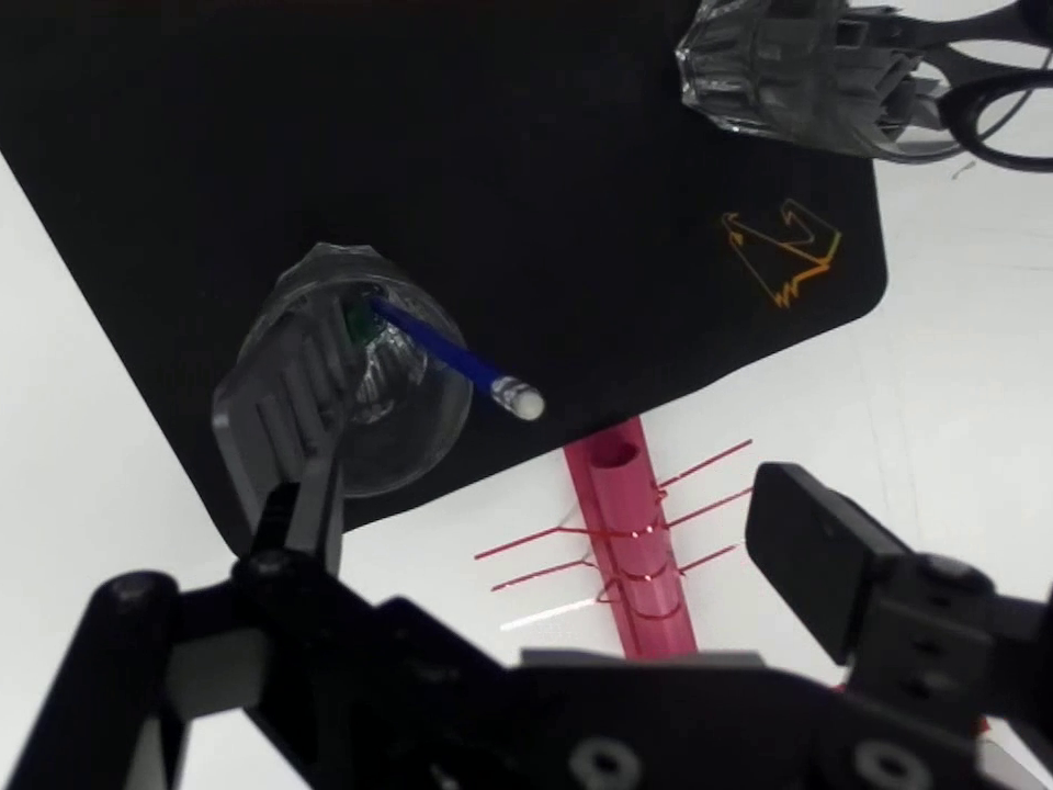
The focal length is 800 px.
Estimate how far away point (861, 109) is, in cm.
26.1
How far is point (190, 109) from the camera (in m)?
0.346
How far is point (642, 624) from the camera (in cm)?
46.0
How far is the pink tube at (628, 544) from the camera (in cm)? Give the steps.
Real size ≈ 4.4 cm
Edge pixels: (593, 555), (670, 533)
Size in pixels = √((670 - 593)² + (555 - 533)²) = 80 px
Depth = focal length × real size / size in pixels = 800 × 4.4 / 80 = 44.0 cm
